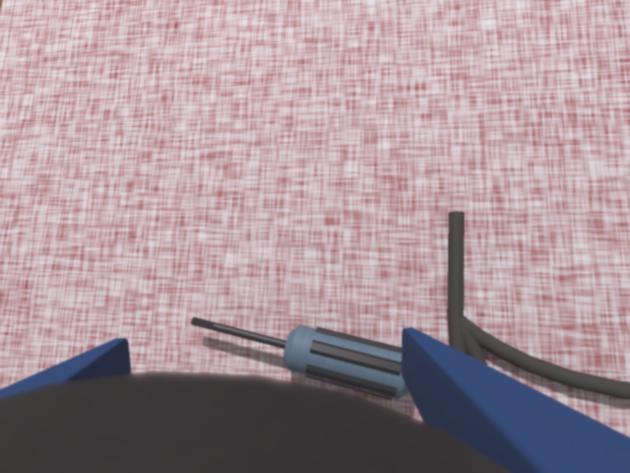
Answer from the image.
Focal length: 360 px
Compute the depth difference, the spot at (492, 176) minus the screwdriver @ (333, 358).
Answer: 2.1 cm.
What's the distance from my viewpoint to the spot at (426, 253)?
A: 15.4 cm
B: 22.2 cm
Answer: A
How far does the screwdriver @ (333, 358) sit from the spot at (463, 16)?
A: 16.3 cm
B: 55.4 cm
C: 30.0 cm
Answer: A
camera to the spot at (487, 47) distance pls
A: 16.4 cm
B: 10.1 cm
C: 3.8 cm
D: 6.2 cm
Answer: A
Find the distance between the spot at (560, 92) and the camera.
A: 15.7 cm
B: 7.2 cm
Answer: A
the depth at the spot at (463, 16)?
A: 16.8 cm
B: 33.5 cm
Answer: A
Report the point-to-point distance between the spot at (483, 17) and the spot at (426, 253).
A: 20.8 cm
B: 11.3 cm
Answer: B
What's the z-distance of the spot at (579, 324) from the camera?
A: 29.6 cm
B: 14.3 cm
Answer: B
